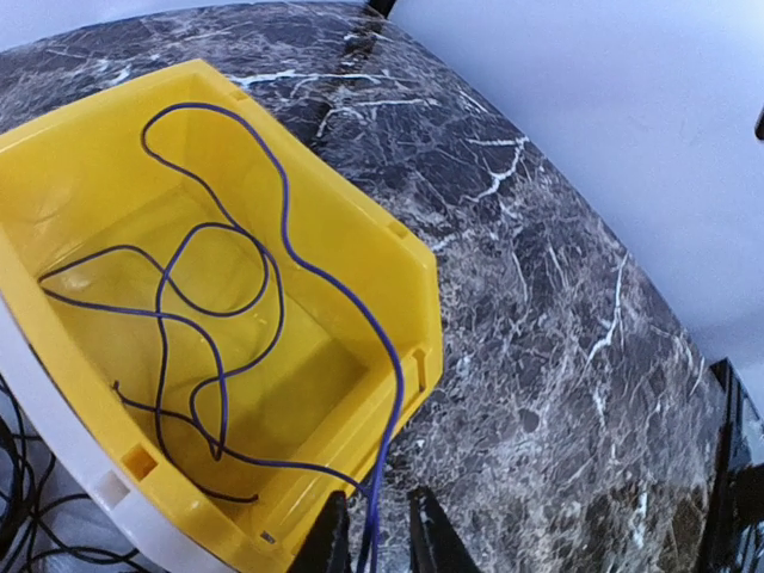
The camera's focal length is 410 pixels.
Left or right of the claw is the yellow bin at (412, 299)?
Answer: Right
What's the along-axis gap between the gripper tips and the yellow bin?
Answer: 7.7 cm
Which direction, up or down in its own view, must the hand go to point right at the yellow bin?
Answer: Up
